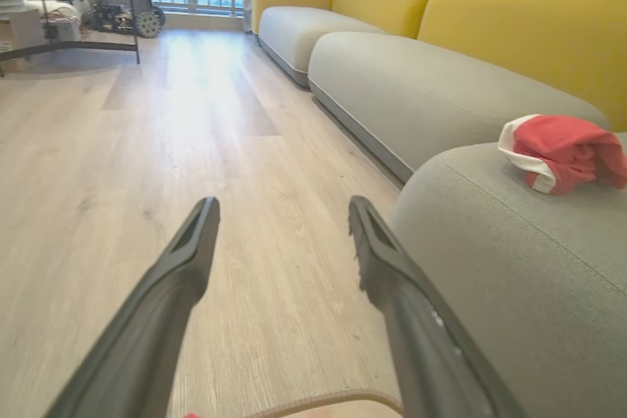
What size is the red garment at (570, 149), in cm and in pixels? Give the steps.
Physical size: about 10.0 cm
Opposite edges: (570, 116), (570, 190)
Size in the image = 190 - 116 = 74 px
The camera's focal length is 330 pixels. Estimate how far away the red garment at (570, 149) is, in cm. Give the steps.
Distance from the camera = focal length * physical size / size in the image = 330 * 10.0 / 74 = 44.6 cm
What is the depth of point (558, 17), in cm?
109.1
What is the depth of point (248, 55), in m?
2.515
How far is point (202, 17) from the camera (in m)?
3.329
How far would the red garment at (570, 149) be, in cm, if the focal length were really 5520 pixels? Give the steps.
Distance from the camera = focal length * physical size / size in the image = 5520 * 10.0 / 74 = 745.9 cm
